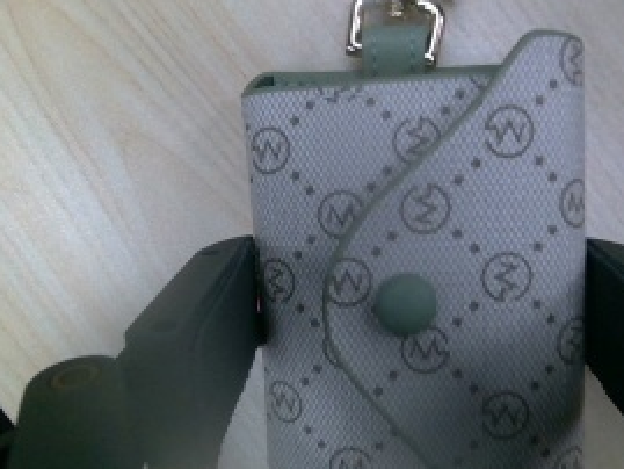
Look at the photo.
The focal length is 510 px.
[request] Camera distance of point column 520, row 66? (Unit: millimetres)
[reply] 79mm
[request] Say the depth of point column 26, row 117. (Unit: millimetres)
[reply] 129mm
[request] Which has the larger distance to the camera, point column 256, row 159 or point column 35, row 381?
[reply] point column 256, row 159
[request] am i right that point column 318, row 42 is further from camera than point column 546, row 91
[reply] yes
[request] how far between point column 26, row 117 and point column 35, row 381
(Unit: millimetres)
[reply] 84mm
